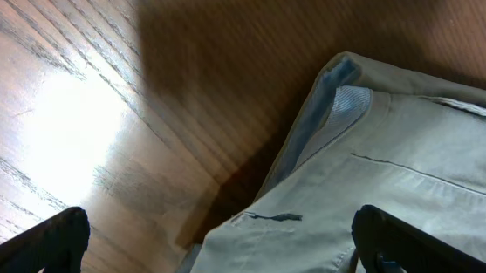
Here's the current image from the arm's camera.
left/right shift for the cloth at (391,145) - Right by 112 mm.
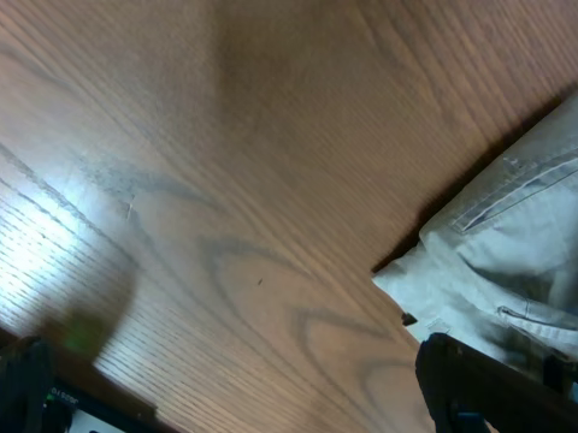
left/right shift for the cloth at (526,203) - Right by 244 mm.
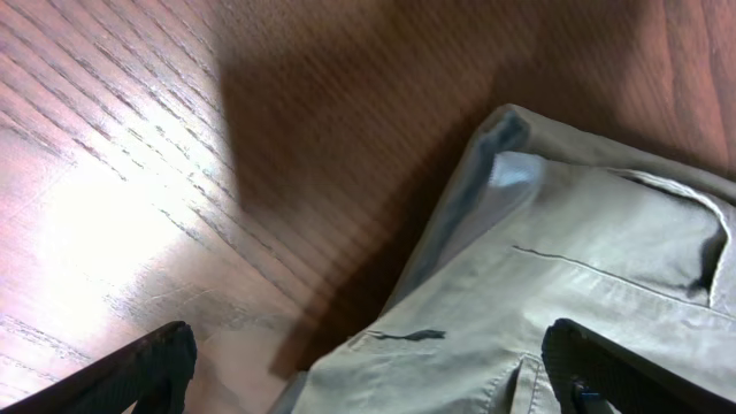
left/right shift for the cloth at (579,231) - Right by 101 mm.
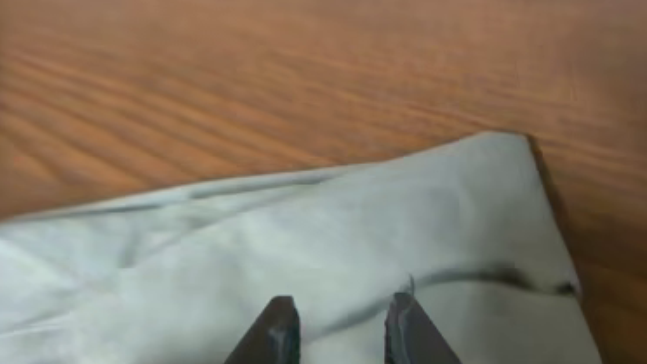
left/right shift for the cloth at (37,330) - Left by 138 mm.
